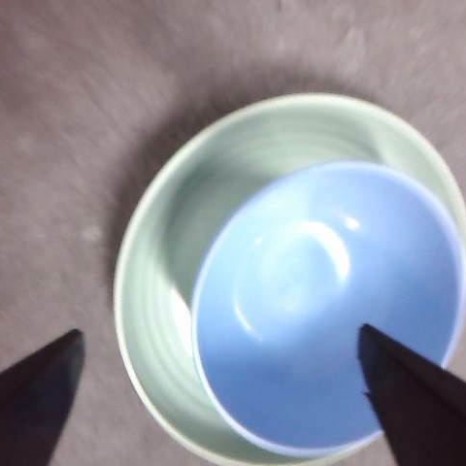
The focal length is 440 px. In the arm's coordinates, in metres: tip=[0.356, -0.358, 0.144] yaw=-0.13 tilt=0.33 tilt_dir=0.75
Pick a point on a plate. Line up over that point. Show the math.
Plate: pixel (167, 262)
Where the gripper would land: (194, 290)
Gap right in the picture ≈ -0.006 m
Gap up in the picture ≈ 0.002 m
Picture right, in the arm's axes = (cos(yaw), sin(yaw)) = (cos(-0.13), sin(-0.13)) = (0.992, -0.130)
Picture up, in the arm's axes = (-sin(yaw), cos(yaw)) = (0.130, 0.992)
Move = gap right * picture right + gap up * picture up = -0.006 * (0.992, -0.130) + 0.002 * (0.130, 0.992) = (-0.006, 0.003) m
Target = tip + move = (0.356, -0.358) + (-0.006, 0.003) = (0.350, -0.355) m
Length of the move = sqrt((-0.006)^2 + 0.003^2) = 0.007 m
Lined up before the move (within 0.02 m)? 0.007 < 0.02, so yes
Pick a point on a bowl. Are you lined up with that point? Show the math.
Bowl: pixel (327, 301)
Where the gripper would land: (194, 290)
Gap right in the picture ≈ 0.086 m
Gap up in the picture ≈ -0.024 m
Picture right, in the arm's axes = (cos(yaw), sin(yaw)) = (cos(-0.13), sin(-0.13)) = (0.992, -0.130)
Picture up, in the arm's axes = (-sin(yaw), cos(yaw)) = (0.130, 0.992)
Move = gap right * picture right + gap up * picture up = 0.086 * (0.992, -0.130) + (-0.024) * (0.130, 0.992) = (0.082, -0.035) m
Target = tip + move = (0.356, -0.358) + (0.082, -0.035) = (0.438, -0.393) m
Length of the move = sqrt(0.082^2 + (-0.035)^2) = 0.089 m
Lined up (within 0.02 m)? 0.089 >= 0.02, so no
